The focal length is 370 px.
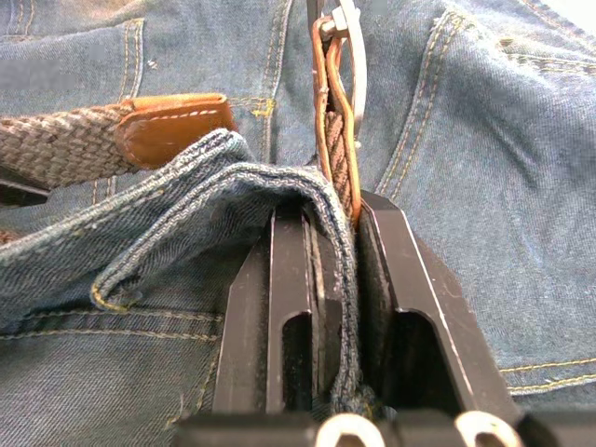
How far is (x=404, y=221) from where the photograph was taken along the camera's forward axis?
0.07 metres

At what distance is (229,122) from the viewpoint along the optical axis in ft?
0.36

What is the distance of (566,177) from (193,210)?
0.13m

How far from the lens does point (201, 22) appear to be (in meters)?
0.20

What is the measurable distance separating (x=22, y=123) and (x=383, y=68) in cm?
13.8

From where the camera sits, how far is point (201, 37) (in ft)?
0.66

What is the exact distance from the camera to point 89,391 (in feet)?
0.29

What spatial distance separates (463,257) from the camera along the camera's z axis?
0.12 metres

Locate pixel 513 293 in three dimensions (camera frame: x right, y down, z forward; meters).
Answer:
(0.066, 0.023, 0.111)

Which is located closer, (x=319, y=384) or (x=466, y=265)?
(x=319, y=384)

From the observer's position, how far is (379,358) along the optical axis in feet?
0.20

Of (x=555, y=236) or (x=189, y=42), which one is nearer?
(x=555, y=236)

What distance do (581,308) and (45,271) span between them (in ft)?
0.48

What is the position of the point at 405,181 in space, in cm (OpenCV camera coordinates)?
(4.2, -1.5, 14.3)

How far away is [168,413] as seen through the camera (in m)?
0.09

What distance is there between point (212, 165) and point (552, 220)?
0.12 m
